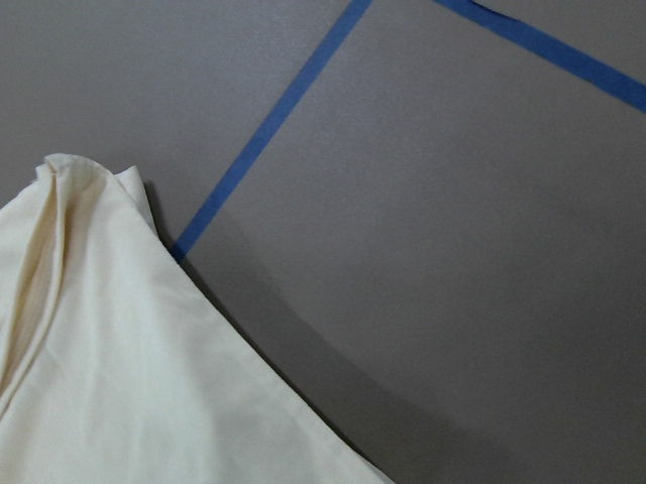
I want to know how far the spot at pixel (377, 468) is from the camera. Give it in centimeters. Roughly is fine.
20 cm.
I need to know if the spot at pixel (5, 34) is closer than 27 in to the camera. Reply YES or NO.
YES.
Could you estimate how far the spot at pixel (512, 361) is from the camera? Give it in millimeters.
189 mm.
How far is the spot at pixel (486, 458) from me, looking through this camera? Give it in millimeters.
188 mm.
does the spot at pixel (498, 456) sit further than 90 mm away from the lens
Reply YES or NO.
YES.
